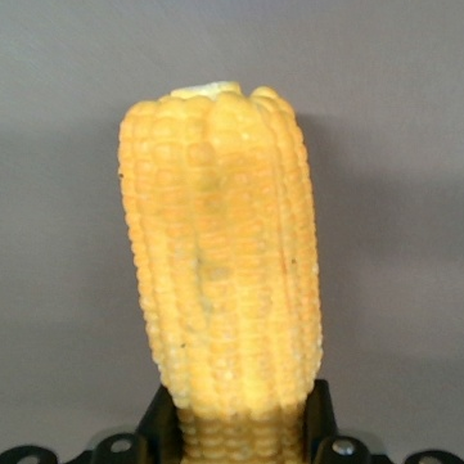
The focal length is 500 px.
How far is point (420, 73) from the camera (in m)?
0.169
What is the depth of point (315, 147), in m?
0.175
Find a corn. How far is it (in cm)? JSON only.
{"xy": [216, 187], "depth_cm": 12.0}
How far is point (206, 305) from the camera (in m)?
0.126
